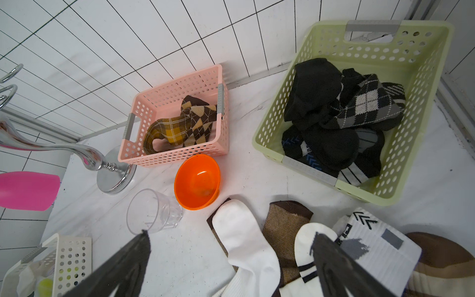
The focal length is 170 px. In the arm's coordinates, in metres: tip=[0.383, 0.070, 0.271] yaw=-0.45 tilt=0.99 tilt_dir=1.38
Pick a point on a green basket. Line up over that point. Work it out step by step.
Green basket: pixel (270, 113)
Where the gripper would land: (280, 242)
Gap right in the image ≈ 0.014 m, after correcting for the viewing angle (in raw pixels, the point is left of the landing spot)
Gap up in the image ≈ 0.207 m
Image right, in the arm's axes = (cos(yaw), sin(yaw)) = (cos(-0.45), sin(-0.45)) = (0.900, -0.435)
Image up, in the arm's axes = (-sin(yaw), cos(yaw)) = (0.435, 0.900)
Move = gap right × image right + gap up × image up = 0.014 × (0.900, -0.435) + 0.207 × (0.435, 0.900) = (0.103, 0.180) m
Goal = tip + move = (0.383, 0.070) + (0.103, 0.180) = (0.486, 0.250) m
Length of the move = √(0.103² + 0.180²) = 0.207 m
Lined up before moving (within 0.02 m)? 0.207 ≥ 0.02, so no
